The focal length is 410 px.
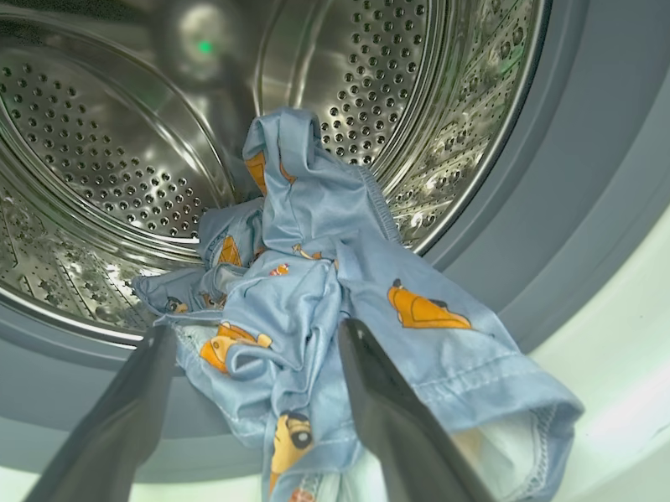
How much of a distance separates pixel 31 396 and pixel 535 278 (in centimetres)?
21.8

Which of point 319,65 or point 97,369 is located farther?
point 319,65

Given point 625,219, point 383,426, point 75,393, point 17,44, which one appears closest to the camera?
point 383,426

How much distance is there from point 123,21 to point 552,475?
0.416m

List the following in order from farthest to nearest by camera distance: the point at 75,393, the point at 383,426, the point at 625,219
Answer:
the point at 75,393
the point at 625,219
the point at 383,426

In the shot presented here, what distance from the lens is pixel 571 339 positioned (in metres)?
0.165

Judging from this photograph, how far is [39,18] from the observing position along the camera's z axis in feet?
1.043

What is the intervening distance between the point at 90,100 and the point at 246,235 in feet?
0.660

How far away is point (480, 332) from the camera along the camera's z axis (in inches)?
6.03

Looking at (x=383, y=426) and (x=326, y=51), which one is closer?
(x=383, y=426)

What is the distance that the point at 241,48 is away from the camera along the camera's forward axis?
366 mm

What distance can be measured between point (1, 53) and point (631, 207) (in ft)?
1.501

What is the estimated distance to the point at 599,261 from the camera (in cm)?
14.1

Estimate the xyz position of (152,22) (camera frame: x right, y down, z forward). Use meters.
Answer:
(-0.156, -0.198, 0.336)

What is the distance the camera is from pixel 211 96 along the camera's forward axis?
0.386m

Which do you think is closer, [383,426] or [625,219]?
[383,426]

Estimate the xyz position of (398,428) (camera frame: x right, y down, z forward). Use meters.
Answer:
(0.010, 0.029, 0.069)

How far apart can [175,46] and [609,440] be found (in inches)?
15.88

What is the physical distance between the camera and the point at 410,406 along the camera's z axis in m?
0.071

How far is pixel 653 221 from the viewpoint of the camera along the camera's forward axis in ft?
0.455

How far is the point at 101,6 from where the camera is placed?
1.050ft

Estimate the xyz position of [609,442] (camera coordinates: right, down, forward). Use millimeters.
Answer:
(116, 82, 189)
